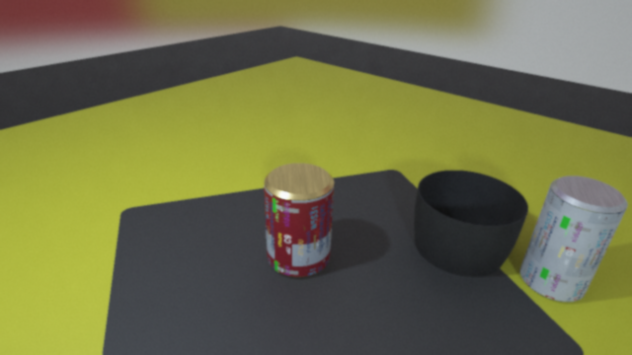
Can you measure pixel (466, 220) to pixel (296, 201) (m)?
0.268 m.
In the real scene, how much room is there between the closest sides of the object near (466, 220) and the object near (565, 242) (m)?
0.011 m.
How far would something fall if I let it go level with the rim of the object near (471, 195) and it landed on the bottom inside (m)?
0.072 m.
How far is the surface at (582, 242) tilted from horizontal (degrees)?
90 deg.
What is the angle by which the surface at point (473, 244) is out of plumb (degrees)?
2 deg.
